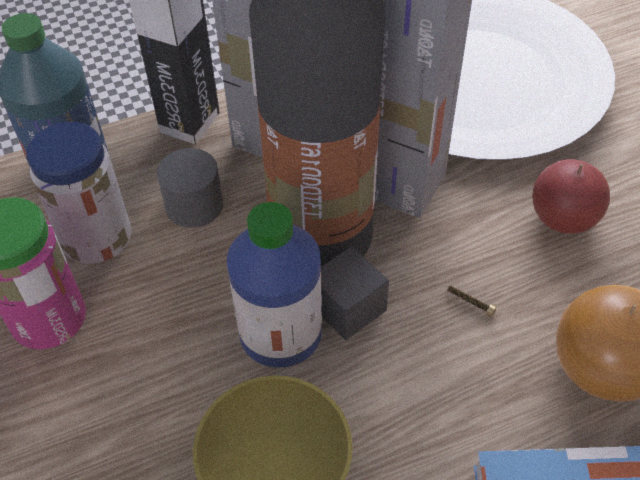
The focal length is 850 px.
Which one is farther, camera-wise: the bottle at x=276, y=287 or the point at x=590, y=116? point at x=590, y=116
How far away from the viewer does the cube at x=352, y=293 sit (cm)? 63.8
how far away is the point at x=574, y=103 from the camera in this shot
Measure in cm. 80.6
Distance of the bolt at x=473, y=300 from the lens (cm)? 67.6
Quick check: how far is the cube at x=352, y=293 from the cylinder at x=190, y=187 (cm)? 16.8
